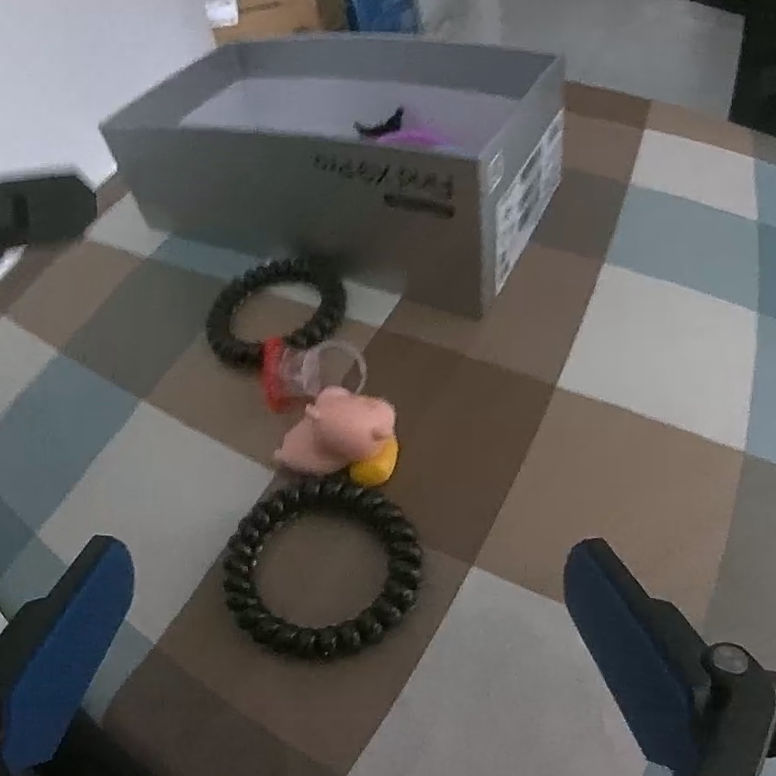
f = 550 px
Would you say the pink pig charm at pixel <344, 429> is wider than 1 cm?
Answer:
yes
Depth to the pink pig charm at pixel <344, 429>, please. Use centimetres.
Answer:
14.0
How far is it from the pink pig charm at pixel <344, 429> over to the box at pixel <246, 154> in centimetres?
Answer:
10.4
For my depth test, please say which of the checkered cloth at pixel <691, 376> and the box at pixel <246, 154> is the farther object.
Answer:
box
